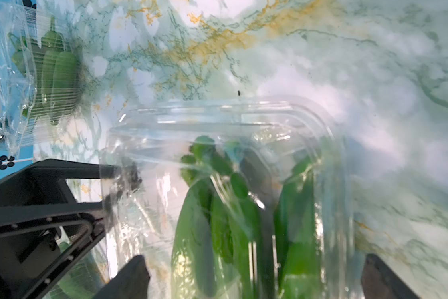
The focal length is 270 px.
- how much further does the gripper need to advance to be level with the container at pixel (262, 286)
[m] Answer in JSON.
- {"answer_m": 0.006}
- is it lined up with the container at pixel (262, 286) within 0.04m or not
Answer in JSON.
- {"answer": true}
